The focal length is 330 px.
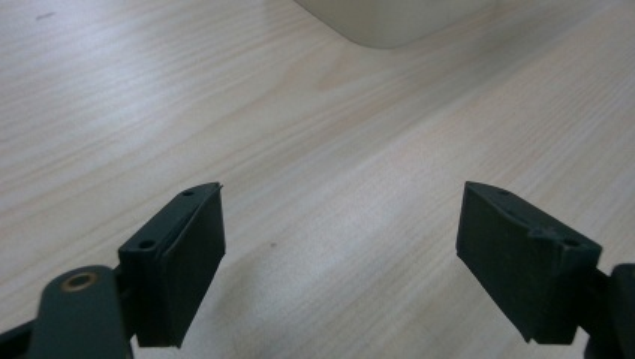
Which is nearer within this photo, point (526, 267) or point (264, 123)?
point (526, 267)

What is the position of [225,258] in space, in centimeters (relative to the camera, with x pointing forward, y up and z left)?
(12.0, -2.9, 3.4)

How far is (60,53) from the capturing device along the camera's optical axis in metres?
0.18

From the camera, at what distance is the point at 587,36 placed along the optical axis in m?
0.21

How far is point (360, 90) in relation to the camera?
175 mm

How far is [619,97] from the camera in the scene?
18.2 centimetres

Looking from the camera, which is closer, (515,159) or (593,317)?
(593,317)

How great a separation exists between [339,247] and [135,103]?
4.87 inches

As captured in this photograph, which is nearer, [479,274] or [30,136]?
[479,274]

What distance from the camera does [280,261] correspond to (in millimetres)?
121

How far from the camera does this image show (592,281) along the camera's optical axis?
0.207 ft

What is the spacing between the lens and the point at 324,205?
5.30 inches

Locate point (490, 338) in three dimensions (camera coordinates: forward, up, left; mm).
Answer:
(109, -54, -59)

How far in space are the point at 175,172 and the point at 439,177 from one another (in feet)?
0.38

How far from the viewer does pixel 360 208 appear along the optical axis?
134mm

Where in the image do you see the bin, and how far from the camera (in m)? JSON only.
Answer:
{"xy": [390, 23], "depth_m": 0.182}

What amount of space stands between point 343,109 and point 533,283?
4.64 inches

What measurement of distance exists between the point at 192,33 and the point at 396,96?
12.8 centimetres
